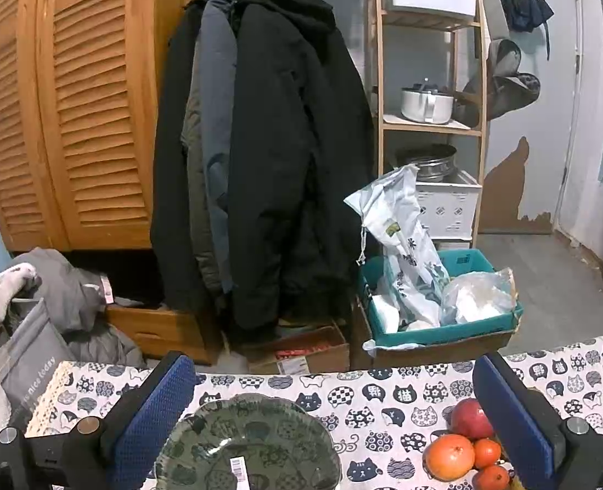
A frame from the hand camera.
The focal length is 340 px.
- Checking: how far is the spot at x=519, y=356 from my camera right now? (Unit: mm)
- 487 mm
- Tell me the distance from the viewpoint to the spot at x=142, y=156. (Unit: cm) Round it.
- 70 cm
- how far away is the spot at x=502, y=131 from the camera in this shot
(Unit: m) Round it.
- 1.48 m
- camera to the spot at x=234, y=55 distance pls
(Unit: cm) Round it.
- 59 cm
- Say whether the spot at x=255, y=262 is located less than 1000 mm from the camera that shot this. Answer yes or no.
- Yes
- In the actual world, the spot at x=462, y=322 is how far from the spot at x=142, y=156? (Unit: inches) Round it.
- 31 in
